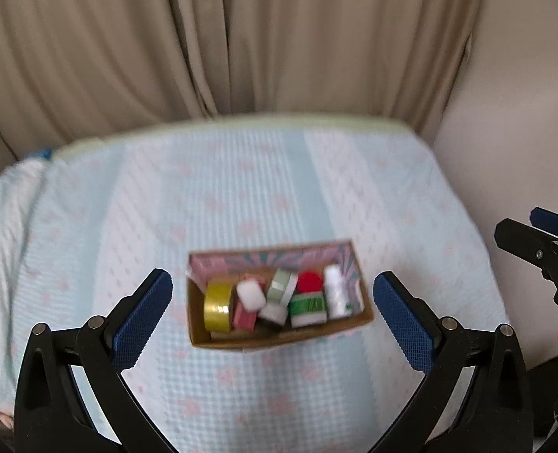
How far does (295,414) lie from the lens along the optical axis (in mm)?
357

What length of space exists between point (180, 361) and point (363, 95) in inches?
37.33

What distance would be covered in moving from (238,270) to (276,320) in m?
0.123

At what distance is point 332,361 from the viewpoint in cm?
42.0

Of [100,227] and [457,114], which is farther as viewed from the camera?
[457,114]

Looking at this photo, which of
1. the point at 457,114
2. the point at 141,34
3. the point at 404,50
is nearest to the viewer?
the point at 141,34

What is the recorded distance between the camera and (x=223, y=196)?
0.616 meters

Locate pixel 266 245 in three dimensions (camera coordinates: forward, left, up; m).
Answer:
(0.551, 0.029, -0.044)

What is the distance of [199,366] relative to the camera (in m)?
0.397

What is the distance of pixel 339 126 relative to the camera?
0.790 meters

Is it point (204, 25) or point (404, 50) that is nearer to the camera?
point (204, 25)

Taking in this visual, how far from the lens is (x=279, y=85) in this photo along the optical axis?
680mm

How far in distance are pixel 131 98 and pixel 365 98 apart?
31.31 inches

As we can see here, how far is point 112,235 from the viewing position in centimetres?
52.4

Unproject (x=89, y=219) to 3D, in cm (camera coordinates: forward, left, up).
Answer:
(54.1, 55.4, 0.9)

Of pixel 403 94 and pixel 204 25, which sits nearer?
pixel 204 25

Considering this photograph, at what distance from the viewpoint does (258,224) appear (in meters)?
0.579

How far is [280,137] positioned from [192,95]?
32.0 cm

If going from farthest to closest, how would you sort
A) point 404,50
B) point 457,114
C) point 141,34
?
point 457,114
point 404,50
point 141,34

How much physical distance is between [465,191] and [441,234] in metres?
0.362

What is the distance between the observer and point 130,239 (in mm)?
527

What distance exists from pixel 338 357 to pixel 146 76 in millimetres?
869

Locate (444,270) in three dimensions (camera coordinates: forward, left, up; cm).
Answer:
(53.2, -45.0, -12.9)
